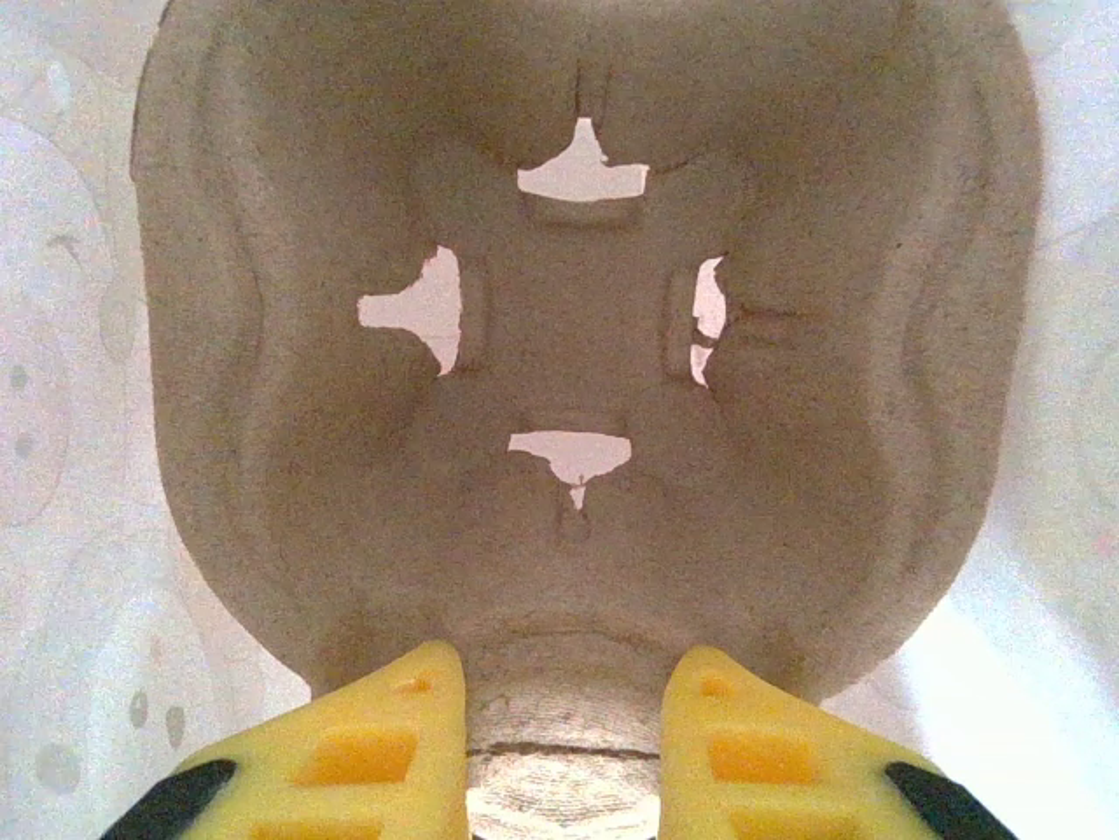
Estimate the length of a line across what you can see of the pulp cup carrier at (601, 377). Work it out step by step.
Actual span ≈ 10.2 cm
Endpoints: (152, 377), (1009, 377)
Span in pixels = 1009 − 152 = 857 px
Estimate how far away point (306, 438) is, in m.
0.093
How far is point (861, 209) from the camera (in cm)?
9.0
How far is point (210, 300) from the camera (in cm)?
8.0
